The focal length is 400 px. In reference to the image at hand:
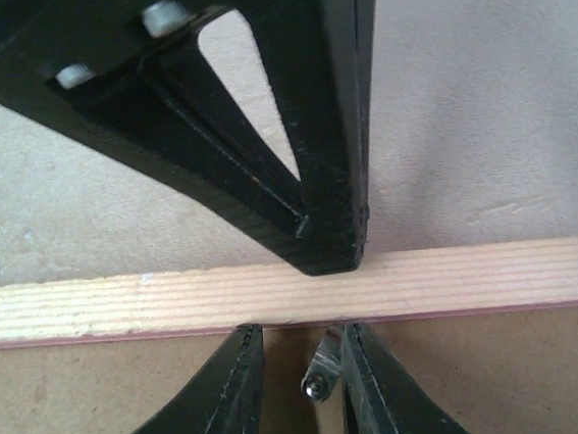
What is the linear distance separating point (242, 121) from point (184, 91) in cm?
1.4

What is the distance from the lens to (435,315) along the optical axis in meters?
0.099

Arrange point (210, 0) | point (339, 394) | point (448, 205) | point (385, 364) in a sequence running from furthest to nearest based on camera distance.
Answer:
1. point (448, 205)
2. point (339, 394)
3. point (385, 364)
4. point (210, 0)

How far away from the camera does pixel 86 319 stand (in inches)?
4.27

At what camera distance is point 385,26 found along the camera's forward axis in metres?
0.150

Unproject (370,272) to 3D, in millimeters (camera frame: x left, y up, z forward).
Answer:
(-21, -14, 104)

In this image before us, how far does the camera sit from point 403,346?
0.324 feet

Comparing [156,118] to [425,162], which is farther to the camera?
[425,162]

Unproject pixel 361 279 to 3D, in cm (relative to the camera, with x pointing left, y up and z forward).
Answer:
(-1.9, -1.6, 10.3)

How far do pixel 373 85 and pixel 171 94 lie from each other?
0.272 feet

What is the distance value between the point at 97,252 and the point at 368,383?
0.315 ft

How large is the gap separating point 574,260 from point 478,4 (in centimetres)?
10.6

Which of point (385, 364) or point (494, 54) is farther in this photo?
point (494, 54)

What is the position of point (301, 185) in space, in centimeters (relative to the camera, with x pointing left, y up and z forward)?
(-0.2, 0.5, 6.9)

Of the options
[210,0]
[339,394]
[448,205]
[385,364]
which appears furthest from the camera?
[448,205]

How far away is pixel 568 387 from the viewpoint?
0.298 feet

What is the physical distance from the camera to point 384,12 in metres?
0.153

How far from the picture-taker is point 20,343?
0.110 metres

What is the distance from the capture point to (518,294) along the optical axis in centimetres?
9.7

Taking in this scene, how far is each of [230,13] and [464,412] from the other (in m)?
0.160

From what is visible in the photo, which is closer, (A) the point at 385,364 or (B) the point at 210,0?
(B) the point at 210,0

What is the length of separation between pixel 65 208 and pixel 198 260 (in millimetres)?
52

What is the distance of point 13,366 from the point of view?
11.1cm
